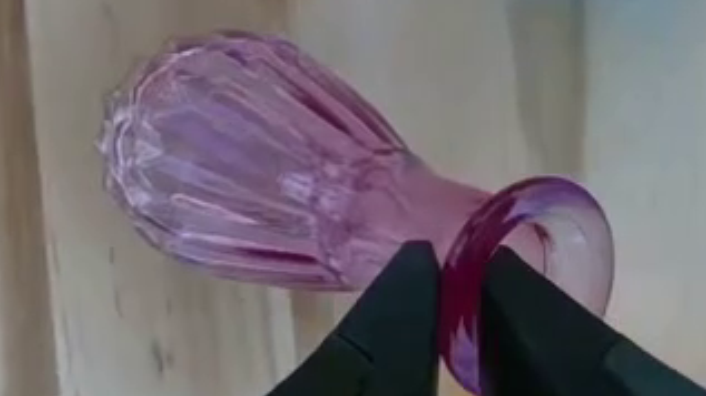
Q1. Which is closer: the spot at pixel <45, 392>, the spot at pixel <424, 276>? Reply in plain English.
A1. The spot at pixel <424, 276>, I think.

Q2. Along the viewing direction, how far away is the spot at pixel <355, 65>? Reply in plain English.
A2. Approximately 0.272m.

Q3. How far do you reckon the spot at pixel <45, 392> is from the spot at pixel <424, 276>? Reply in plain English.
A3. approx 0.230m

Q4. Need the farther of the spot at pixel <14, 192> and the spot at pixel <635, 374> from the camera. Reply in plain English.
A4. Farther: the spot at pixel <14, 192>

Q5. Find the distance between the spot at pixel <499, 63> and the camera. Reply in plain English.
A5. 0.272m.

